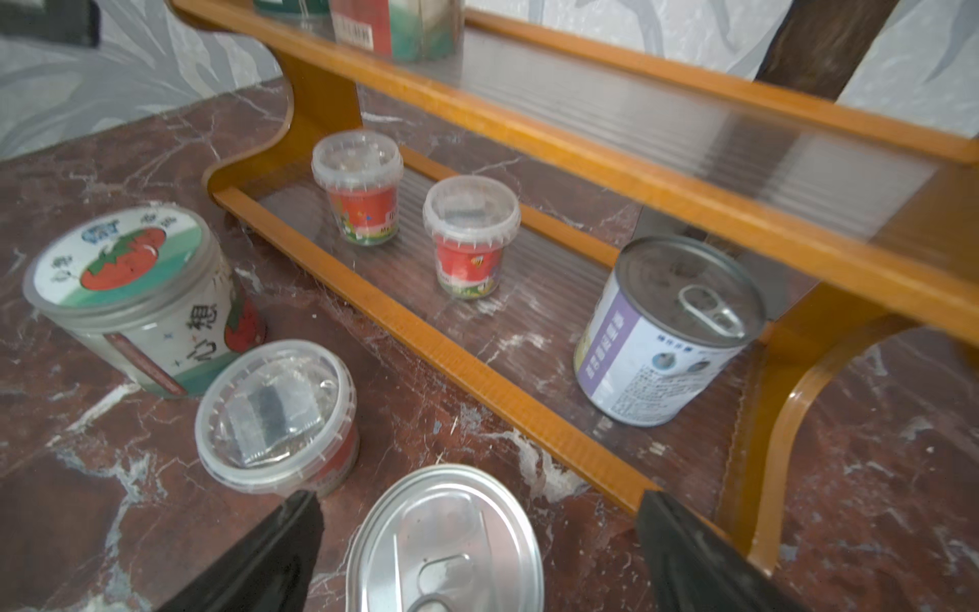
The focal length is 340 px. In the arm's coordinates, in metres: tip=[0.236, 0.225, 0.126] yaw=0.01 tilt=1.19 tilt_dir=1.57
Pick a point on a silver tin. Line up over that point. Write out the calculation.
Silver tin: pixel (445, 541)
Spot straight below the gripper: (475, 548)
Gap right in the picture ≈ -0.012 m
Gap up in the picture ≈ 0.002 m
Picture right, in the arm's axes = (cos(yaw), sin(yaw)) = (cos(0.01), sin(0.01)) = (1.000, 0.010)
Picture up, in the arm's axes = (-sin(yaw), cos(yaw)) = (-0.010, 1.000)
Move = gap right · picture right + gap up · picture up = -0.012 · (1.000, 0.010) + 0.002 · (-0.010, 1.000) = (-0.012, 0.002) m
Goal = tip + move = (0.236, 0.225) + (-0.012, 0.002) = (0.224, 0.227) m
Distance to move = √((-0.012)² + 0.002²) = 0.012 m
Lined up before the move (within 0.02 m)? 0.012 < 0.02, so yes
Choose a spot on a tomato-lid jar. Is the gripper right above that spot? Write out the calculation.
Tomato-lid jar: pixel (133, 296)
Spot straight below the gripper: (475, 548)
Gap right in the picture ≈ -0.175 m
Gap up in the picture ≈ 0.093 m
Picture right, in the arm's axes = (cos(yaw), sin(yaw)) = (cos(0.01), sin(0.01)) = (1.000, 0.010)
Picture up, in the arm's axes = (-sin(yaw), cos(yaw)) = (-0.010, 1.000)
Move = gap right · picture right + gap up · picture up = -0.175 · (1.000, 0.010) + 0.093 · (-0.010, 1.000) = (-0.176, 0.091) m
Goal = tip + move = (0.236, 0.225) + (-0.176, 0.091) = (0.060, 0.316) m
Distance to move = √((-0.176)² + 0.091²) = 0.198 m
Lined up (within 0.02 m)? 0.198 ≥ 0.02, so no
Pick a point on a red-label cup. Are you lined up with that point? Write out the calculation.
Red-label cup: pixel (356, 190)
Spot straight below the gripper: (475, 548)
Gap right in the picture ≈ -0.093 m
Gap up in the picture ≈ 0.208 m
Picture right, in the arm's axes = (cos(yaw), sin(yaw)) = (cos(0.01), sin(0.01)) = (1.000, 0.010)
Picture up, in the arm's axes = (-sin(yaw), cos(yaw)) = (-0.010, 1.000)
Move = gap right · picture right + gap up · picture up = -0.093 · (1.000, 0.010) + 0.208 · (-0.010, 1.000) = (-0.095, 0.207) m
Goal = tip + move = (0.236, 0.225) + (-0.095, 0.207) = (0.141, 0.432) m
Distance to move = √((-0.095)² + 0.207²) = 0.228 m
Lined up (within 0.02 m)? 0.228 ≥ 0.02, so no
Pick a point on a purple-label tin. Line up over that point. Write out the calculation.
Purple-label tin: pixel (667, 328)
Spot straight below the gripper: (475, 548)
Gap right in the picture ≈ 0.089 m
Gap up in the picture ≈ 0.077 m
Picture right, in the arm's axes = (cos(yaw), sin(yaw)) = (cos(0.01), sin(0.01)) = (1.000, 0.010)
Picture up, in the arm's axes = (-sin(yaw), cos(yaw)) = (-0.010, 1.000)
Move = gap right · picture right + gap up · picture up = 0.089 · (1.000, 0.010) + 0.077 · (-0.010, 1.000) = (0.088, 0.078) m
Goal = tip + move = (0.236, 0.225) + (0.088, 0.078) = (0.324, 0.303) m
Distance to move = √(0.088² + 0.078²) = 0.118 m
Lined up before the move (within 0.02 m)? 0.118 ≥ 0.02, so no
